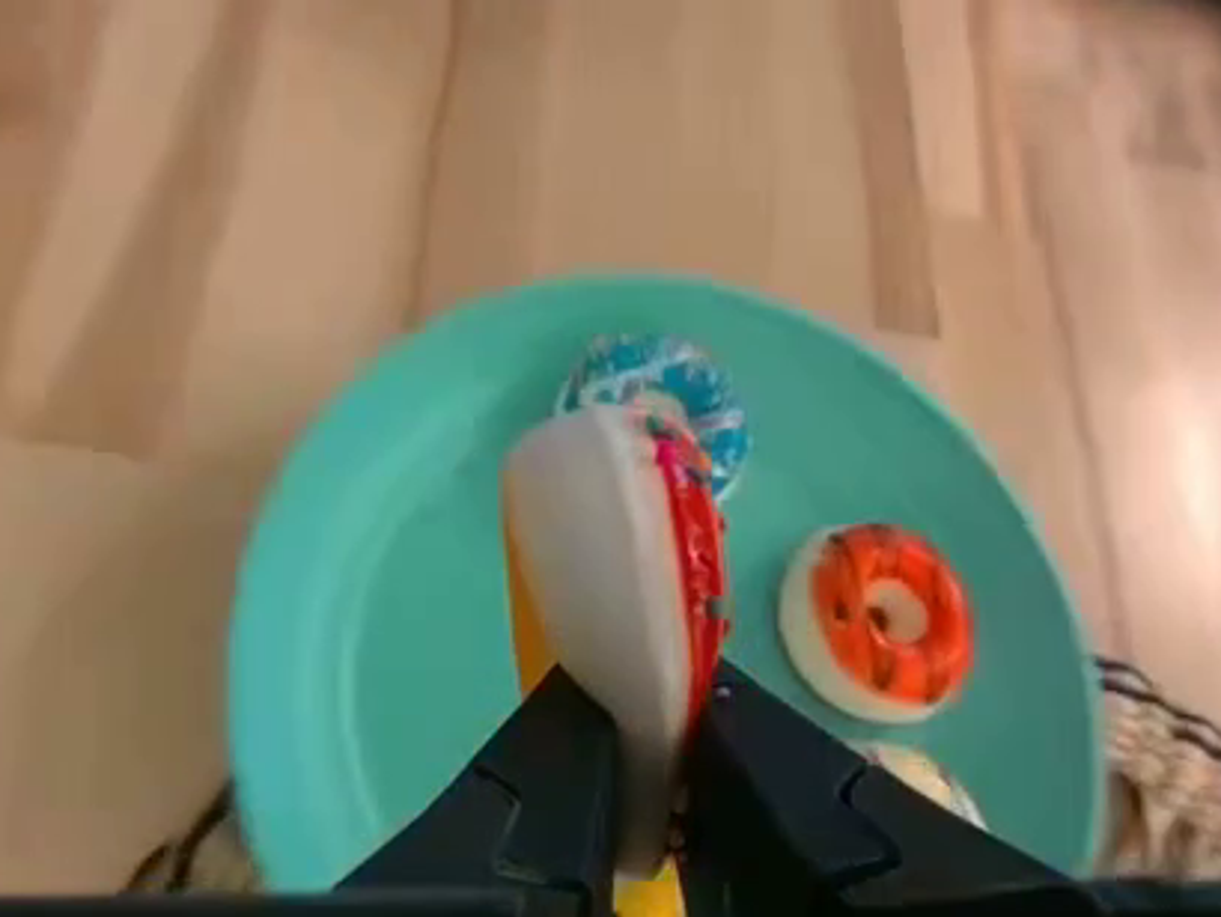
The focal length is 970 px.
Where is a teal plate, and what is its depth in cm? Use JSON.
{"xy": [373, 659], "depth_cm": 21.4}
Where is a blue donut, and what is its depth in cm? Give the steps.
Position in the image: (650, 370)
Edge pixels: (586, 356), (748, 445)
Size in the image = sqrt((748 - 586)**2 + (445 - 356)**2) = 185 px
Physical size ~ 4.5 cm
Distance = focal length * physical size / size in the image = 970 * 4.5 / 185 = 23.6 cm
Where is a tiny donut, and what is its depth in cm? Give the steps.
Position in the image: (877, 620)
Edge pixels: (877, 525), (877, 719)
Size in the image = 719 - 525 = 194 px
Physical size ~ 4.7 cm
Distance = focal length * physical size / size in the image = 970 * 4.7 / 194 = 23.5 cm
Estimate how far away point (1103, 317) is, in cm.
32.6
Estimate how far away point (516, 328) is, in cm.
23.7
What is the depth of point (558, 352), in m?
0.241
